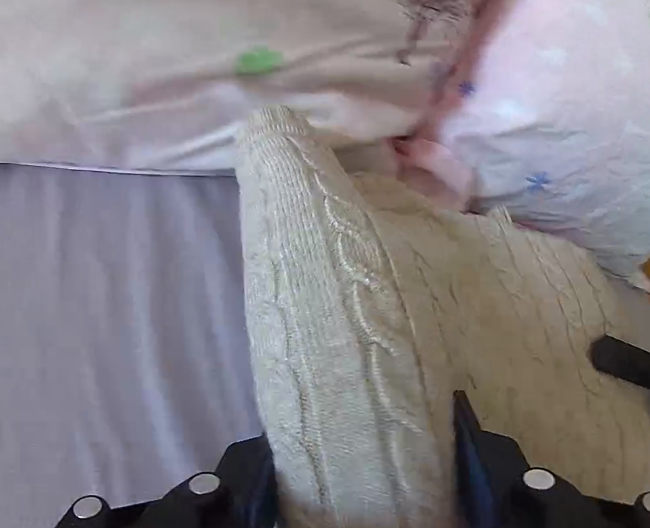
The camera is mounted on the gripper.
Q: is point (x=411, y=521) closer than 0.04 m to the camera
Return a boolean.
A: false
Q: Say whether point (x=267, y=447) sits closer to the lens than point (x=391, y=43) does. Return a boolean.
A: true
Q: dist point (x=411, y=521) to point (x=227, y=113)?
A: 0.206 m
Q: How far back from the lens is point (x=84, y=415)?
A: 0.119 m
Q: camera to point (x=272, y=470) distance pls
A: 0.087 m
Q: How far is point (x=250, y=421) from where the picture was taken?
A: 0.145 m
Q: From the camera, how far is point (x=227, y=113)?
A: 0.209 m
